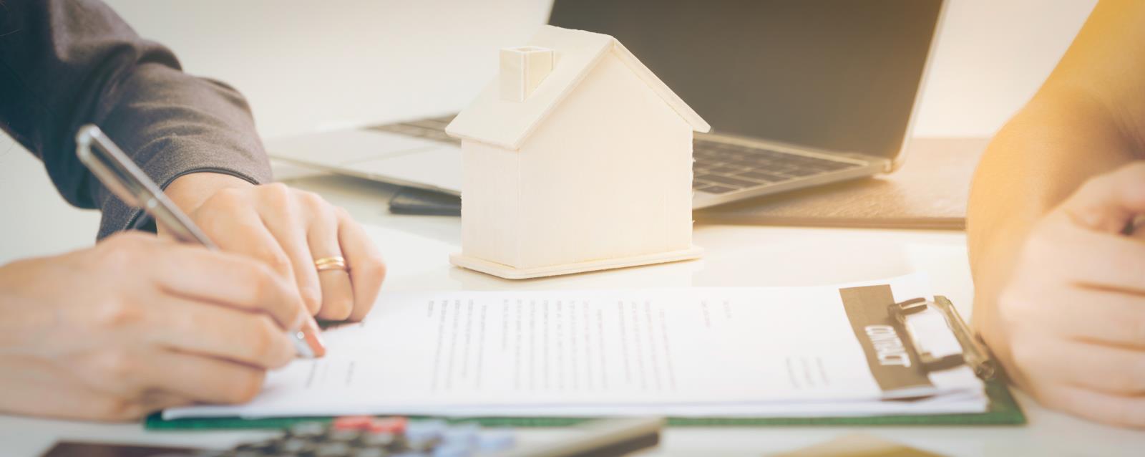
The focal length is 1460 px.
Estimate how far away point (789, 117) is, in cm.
88.7
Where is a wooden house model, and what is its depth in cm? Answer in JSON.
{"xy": [574, 162], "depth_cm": 61.3}
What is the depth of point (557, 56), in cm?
62.3
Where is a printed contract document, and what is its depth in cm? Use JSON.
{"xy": [616, 357], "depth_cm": 51.5}
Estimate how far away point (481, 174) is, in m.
0.62
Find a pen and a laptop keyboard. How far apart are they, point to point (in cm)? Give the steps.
Pen: at (163, 211), depth: about 47.3 cm
Laptop keyboard: at (705, 167), depth: about 79.4 cm
Difference across the image: about 20.7 cm
Depth difference = 79.4 - 47.3 = 32.1 cm
Total distance = sqrt(difference across the image^2 + depth difference^2) = sqrt(20.7^2 + 32.1^2) = 38.2 cm
